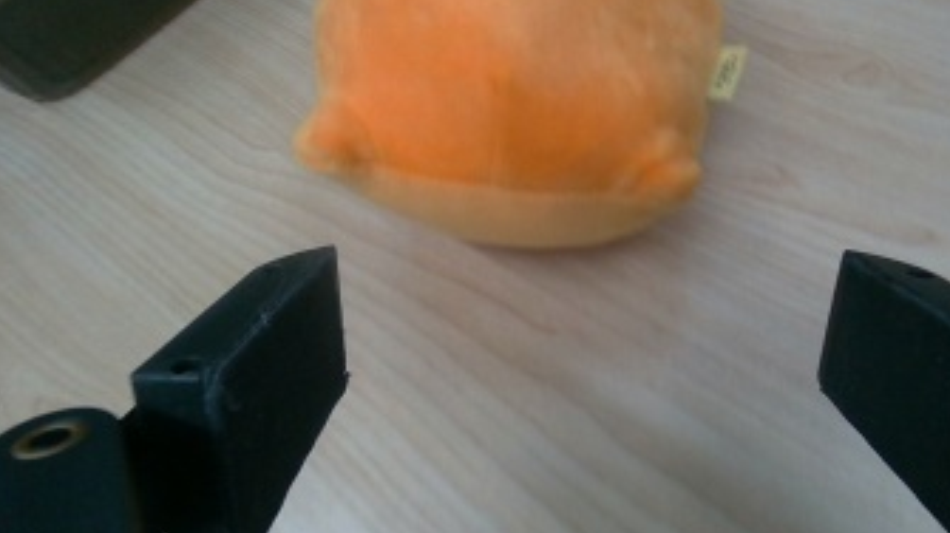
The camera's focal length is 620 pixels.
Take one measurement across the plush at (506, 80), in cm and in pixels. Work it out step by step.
Real span ≈ 10.9 cm
Opposite edges: (319, 80), (707, 80)
Apparent span = 707 − 319 = 388 px
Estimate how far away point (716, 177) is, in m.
0.226
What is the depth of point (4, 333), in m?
0.247
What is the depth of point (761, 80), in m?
0.244
